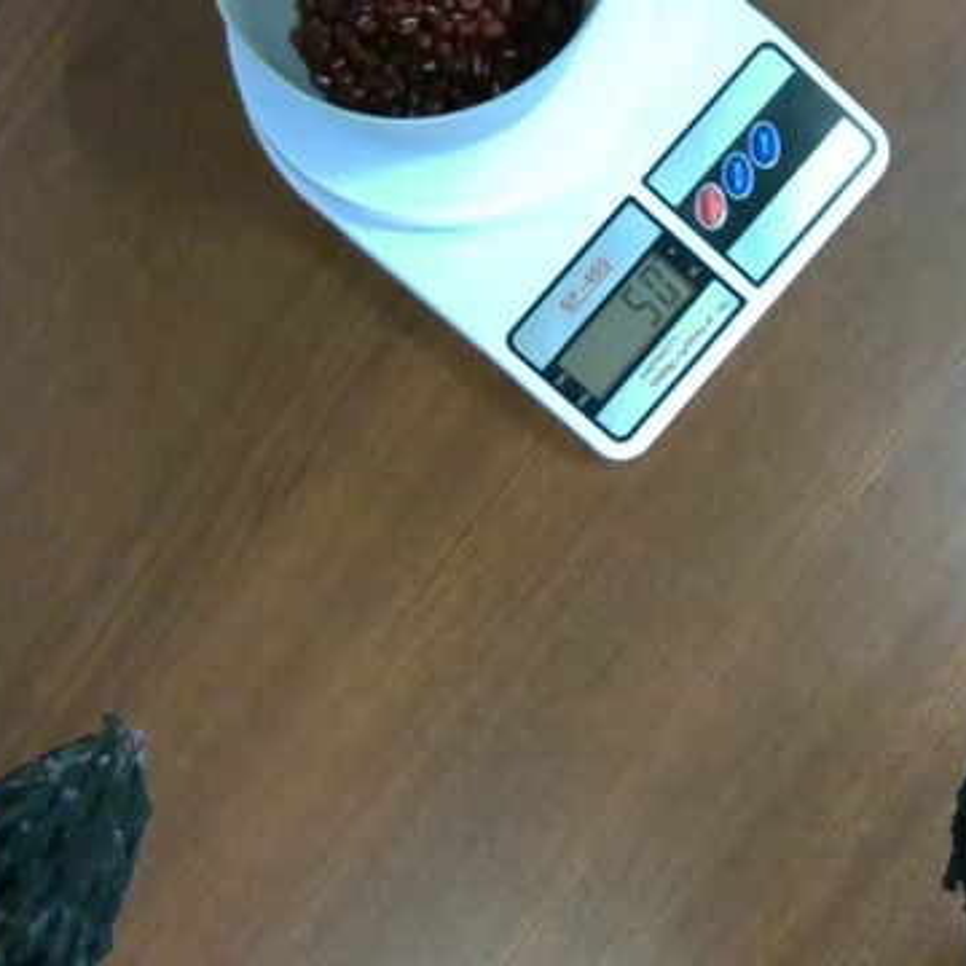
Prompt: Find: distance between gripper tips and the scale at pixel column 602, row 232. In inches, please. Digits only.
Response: 9.4

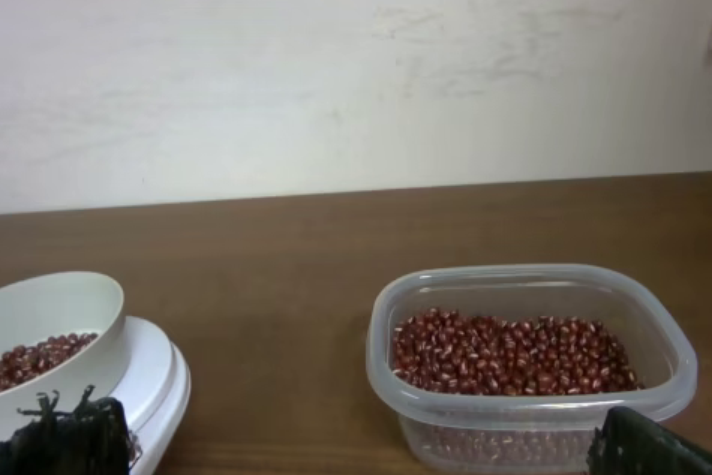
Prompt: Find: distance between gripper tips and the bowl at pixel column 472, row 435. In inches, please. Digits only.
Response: 6.5

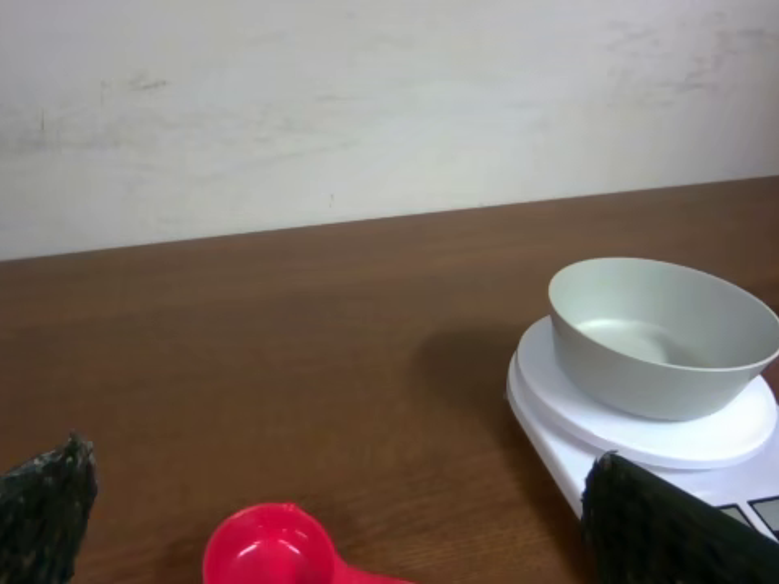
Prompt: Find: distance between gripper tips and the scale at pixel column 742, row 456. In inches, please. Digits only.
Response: 10.9

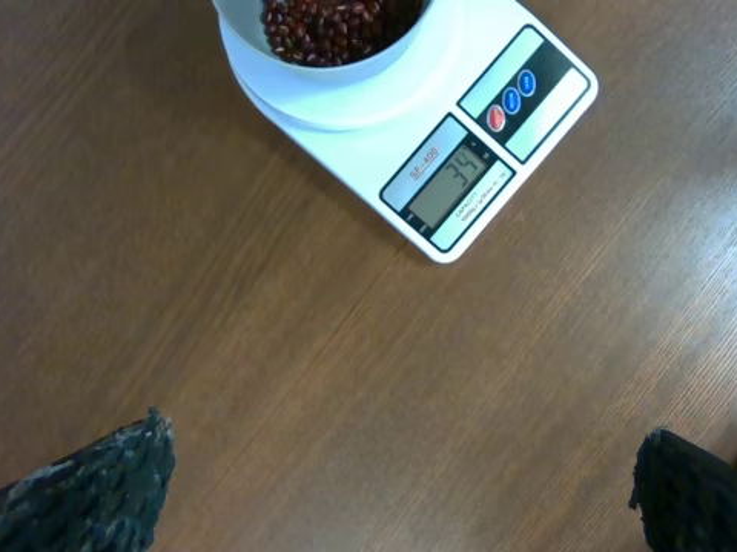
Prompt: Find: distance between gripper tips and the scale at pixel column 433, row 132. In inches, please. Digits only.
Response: 9.4

